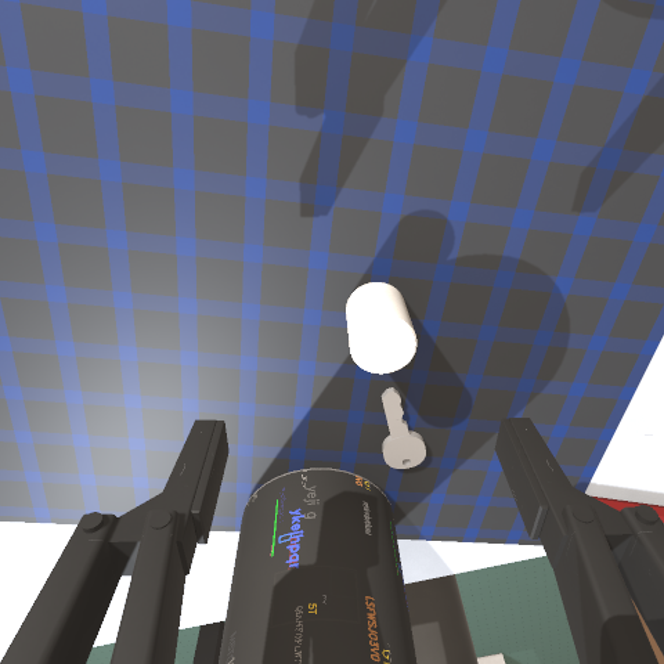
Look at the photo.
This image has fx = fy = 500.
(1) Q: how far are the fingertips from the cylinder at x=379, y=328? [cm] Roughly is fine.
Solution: approximately 4 centimeters
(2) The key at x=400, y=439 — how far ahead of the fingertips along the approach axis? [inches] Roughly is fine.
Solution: approximately 2 inches
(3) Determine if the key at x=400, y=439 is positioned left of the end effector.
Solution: no
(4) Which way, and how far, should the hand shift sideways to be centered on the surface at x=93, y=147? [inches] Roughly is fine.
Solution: 3 inches to the left
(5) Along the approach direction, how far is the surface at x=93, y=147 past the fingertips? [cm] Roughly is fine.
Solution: approximately 6 centimeters
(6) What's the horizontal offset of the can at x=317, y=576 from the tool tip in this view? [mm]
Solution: 16 millimeters to the left
